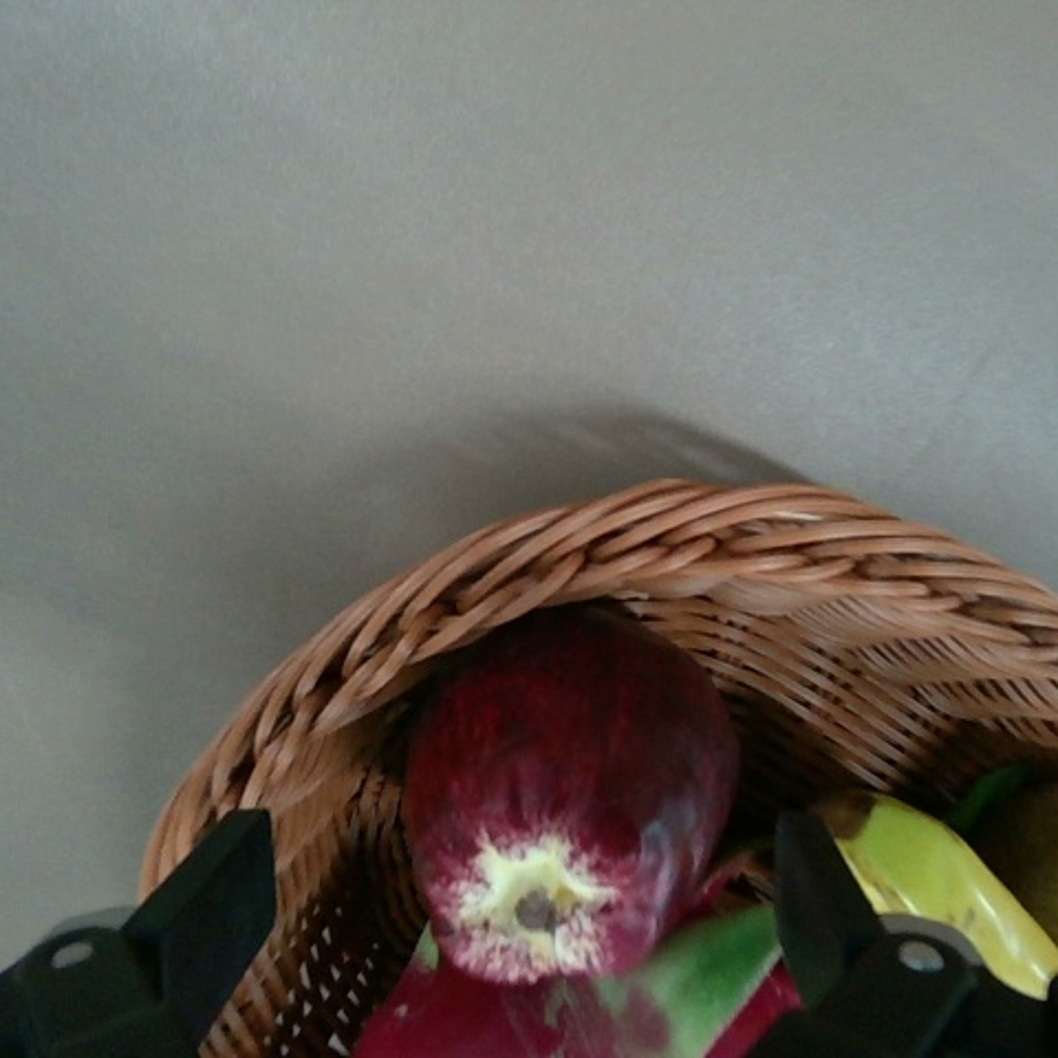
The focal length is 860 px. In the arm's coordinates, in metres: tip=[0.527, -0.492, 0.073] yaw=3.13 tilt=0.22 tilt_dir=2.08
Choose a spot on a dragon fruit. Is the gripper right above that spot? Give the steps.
Dragon fruit: at (602, 1010)
Spot straight below the gripper: (524, 861)
Gap right in the image ≈ 0.014 m
Gap up in the image ≈ -0.033 m
Image right, in the arm's axes = (cos(yaw), sin(yaw)) = (cos(3.13), sin(3.13)) = (-1.000, 0.012)
Image up, in the arm's axes = (-sin(yaw), cos(yaw)) = (-0.012, -1.000)
Move = gap right × image right + gap up × image up = 0.014 × (-1.000, 0.012) + (-0.033) × (-0.012, -1.000) = (-0.014, 0.033) m
Target = tip + move = (0.527, -0.492) + (-0.014, 0.033) = (0.513, -0.459) m
Length of the move = √((-0.014)² + 0.033²) = 0.036 m
Lined up (within 0.02 m)? 0.036 ≥ 0.02, so no
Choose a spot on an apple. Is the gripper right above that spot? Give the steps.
Apple: at (567, 792)
Spot straight below the gripper: (524, 861)
Gap right in the image ≈ 0.008 m
Gap up in the image ≈ 0.020 m
Image right, in the arm's axes = (cos(yaw), sin(yaw)) = (cos(3.13), sin(3.13)) = (-1.000, 0.012)
Image up, in the arm's axes = (-sin(yaw), cos(yaw)) = (-0.012, -1.000)
Move = gap right × image right + gap up × image up = 0.008 × (-1.000, 0.012) + 0.020 × (-0.012, -1.000) = (-0.008, -0.020) m
Target = tip + move = (0.527, -0.492) + (-0.008, -0.020) = (0.519, -0.512) m
Length of the move = √((-0.008)² + (-0.020)²) = 0.022 m
Lined up (within 0.02 m)? 0.022 ≥ 0.02, so no
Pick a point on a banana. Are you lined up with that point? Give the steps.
Banana: at (946, 884)
Spot straight below the gripper: (524, 861)
Gap right in the image ≈ 0.093 m
Gap up in the image ≈ -0.023 m
Image right, in the arm's axes = (cos(yaw), sin(yaw)) = (cos(3.13), sin(3.13)) = (-1.000, 0.012)
Image up, in the arm's axes = (-sin(yaw), cos(yaw)) = (-0.012, -1.000)
Move = gap right × image right + gap up × image up = 0.093 × (-1.000, 0.012) + (-0.023) × (-0.012, -1.000) = (-0.093, 0.024) m
Target = tip + move = (0.527, -0.492) + (-0.093, 0.024) = (0.434, -0.468) m
Length of the move = √((-0.093)² + 0.024²) = 0.096 m
Lined up (within 0.02 m)? 0.096 ≥ 0.02, so no
